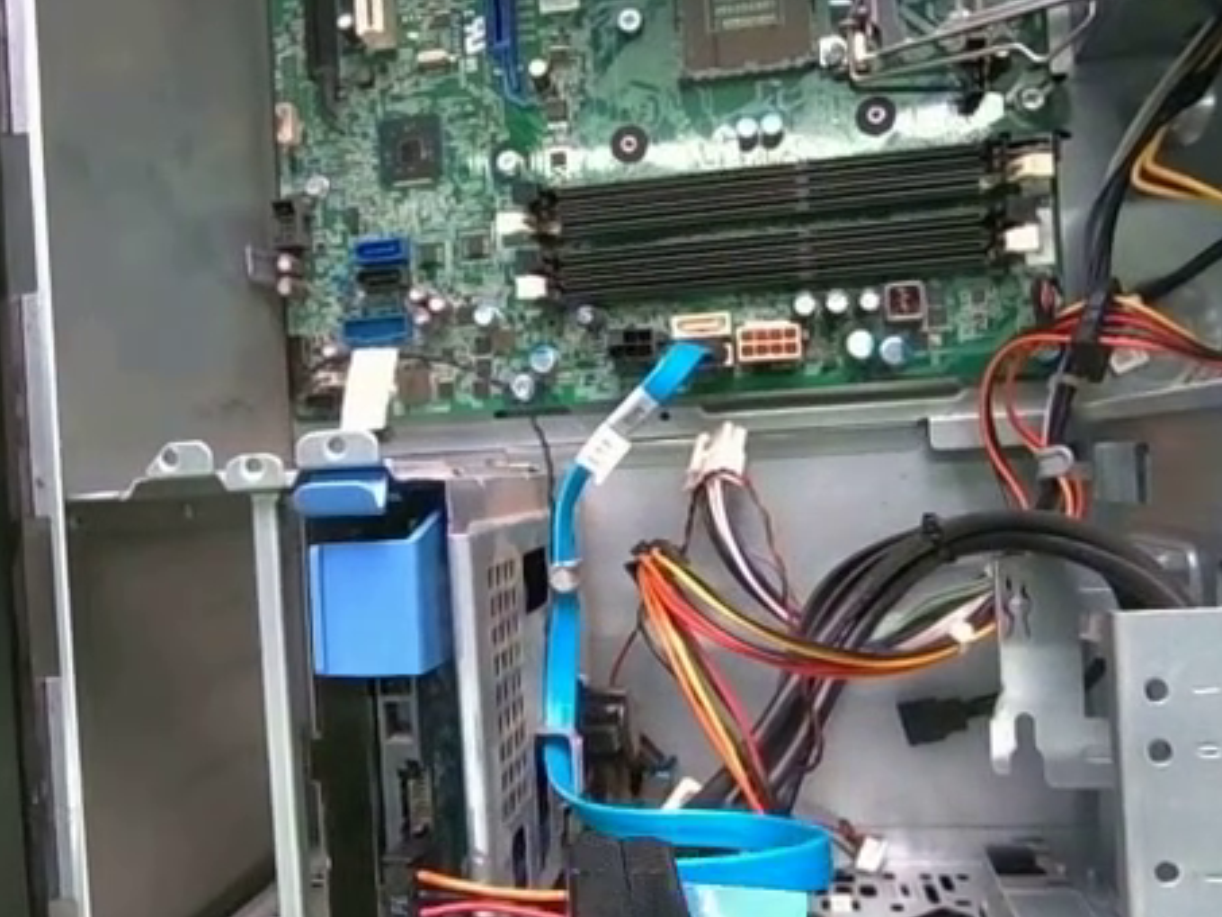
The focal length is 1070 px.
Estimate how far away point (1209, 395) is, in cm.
19.6
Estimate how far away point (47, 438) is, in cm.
20.9
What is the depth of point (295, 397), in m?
0.356
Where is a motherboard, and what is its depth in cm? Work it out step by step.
Pixel: (635, 82)
Opposite edges: (276, 114), (1056, 114)
Span in the image = 1056 - 276 = 780 px
Physical span ~ 24.1 cm
Depth = focal length * physical span / span in the image = 1070 * 24.1 / 780 = 33.1 cm
